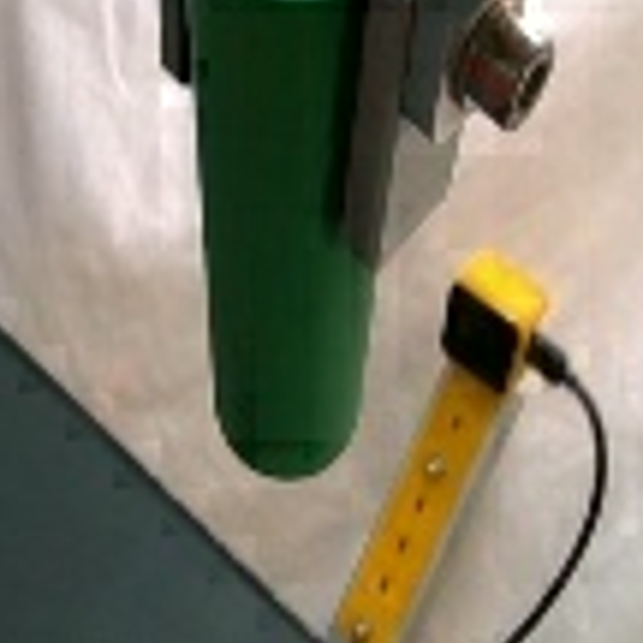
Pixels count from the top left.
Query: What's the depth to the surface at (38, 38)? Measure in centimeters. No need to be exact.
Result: 69 centimeters
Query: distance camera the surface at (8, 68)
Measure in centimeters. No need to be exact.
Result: 70 centimeters
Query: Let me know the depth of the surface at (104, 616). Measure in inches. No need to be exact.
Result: 19 inches
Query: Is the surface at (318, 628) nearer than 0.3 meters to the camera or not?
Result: no
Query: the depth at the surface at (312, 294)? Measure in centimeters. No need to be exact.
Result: 15 centimeters
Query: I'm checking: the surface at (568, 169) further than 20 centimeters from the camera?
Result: yes
